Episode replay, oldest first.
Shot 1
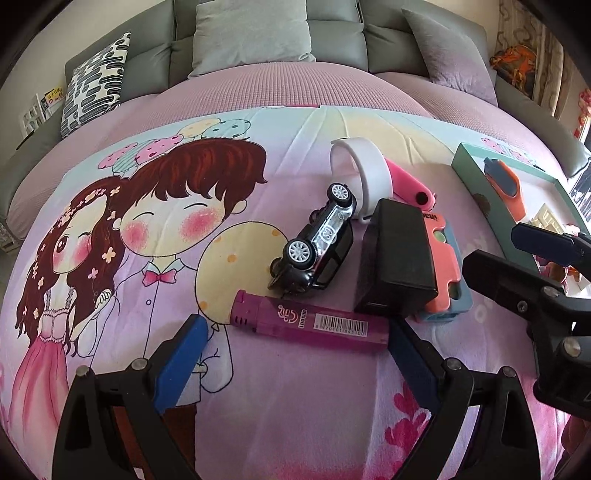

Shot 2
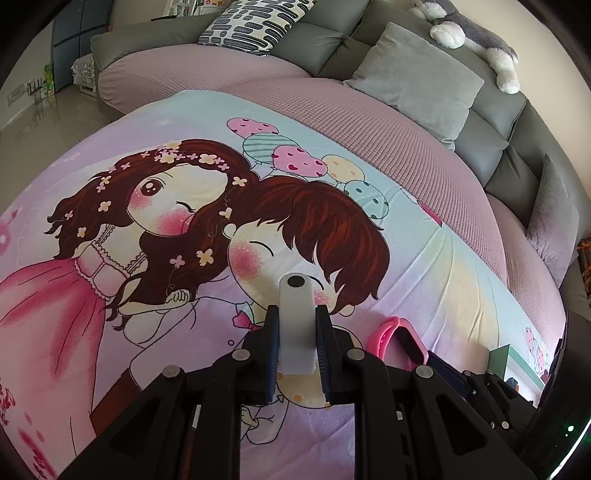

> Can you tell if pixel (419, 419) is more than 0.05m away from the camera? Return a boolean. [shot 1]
True
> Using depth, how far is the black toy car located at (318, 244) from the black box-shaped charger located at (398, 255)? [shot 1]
Looks like 0.036m.
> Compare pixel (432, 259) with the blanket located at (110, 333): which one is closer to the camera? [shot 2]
The blanket located at (110, 333) is closest.
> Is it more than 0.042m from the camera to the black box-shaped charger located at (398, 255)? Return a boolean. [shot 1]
True
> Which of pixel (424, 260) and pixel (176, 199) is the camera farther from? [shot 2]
Pixel (424, 260), I'd say.
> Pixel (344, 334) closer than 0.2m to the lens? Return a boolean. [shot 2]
True
